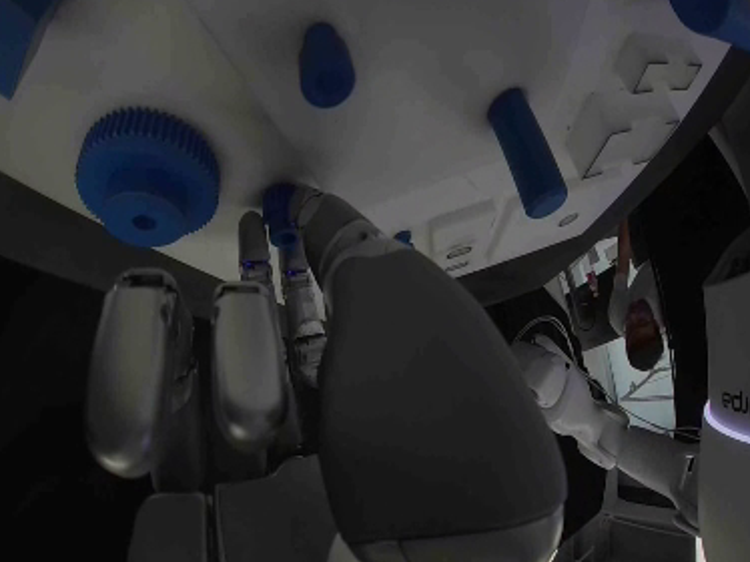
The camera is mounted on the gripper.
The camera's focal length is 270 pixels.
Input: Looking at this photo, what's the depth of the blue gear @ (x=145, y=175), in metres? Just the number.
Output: 0.074
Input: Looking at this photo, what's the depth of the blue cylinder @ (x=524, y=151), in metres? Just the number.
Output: 0.077
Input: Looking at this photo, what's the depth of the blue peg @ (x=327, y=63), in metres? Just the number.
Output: 0.050
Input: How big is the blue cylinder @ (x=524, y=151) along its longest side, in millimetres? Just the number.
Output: 38
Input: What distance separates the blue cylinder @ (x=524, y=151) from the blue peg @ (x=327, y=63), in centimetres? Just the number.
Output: 7.0
